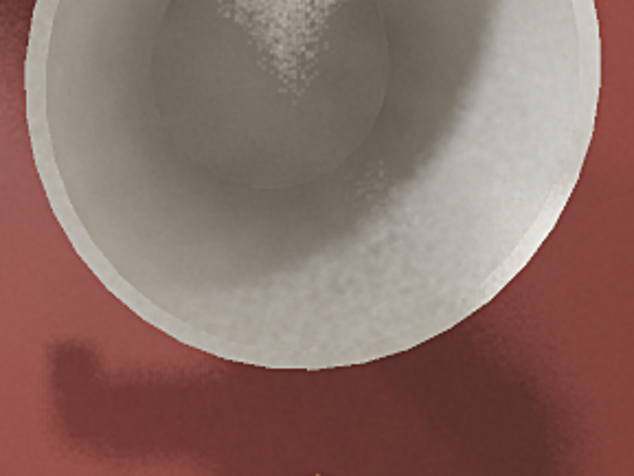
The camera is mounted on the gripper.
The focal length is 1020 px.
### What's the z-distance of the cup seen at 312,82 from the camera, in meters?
around 0.236 m

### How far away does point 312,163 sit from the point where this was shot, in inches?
around 9.4 in

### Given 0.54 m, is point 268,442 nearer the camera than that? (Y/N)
Y

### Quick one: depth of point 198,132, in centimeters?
around 23.5 cm

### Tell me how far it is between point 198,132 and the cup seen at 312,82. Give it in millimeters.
around 28 mm

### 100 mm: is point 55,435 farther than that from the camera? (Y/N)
Y

